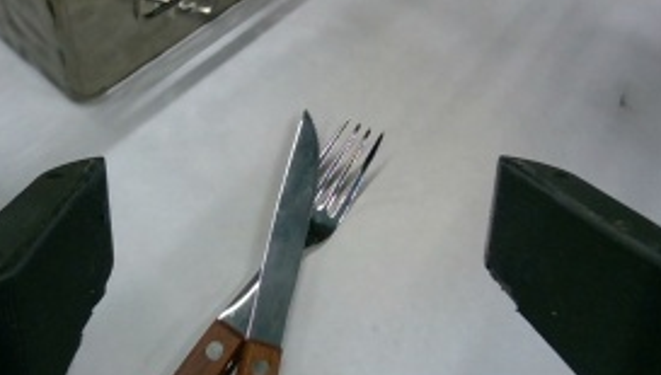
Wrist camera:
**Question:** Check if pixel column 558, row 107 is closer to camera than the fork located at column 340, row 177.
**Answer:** no

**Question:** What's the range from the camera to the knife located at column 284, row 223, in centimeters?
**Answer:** 21.4 centimeters

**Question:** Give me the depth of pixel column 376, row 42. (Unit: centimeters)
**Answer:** 29.4 centimeters

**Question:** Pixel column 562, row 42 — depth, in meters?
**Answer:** 0.334 meters

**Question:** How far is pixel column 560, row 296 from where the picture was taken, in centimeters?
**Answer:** 8.8 centimeters

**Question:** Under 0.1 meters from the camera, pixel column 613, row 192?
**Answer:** no

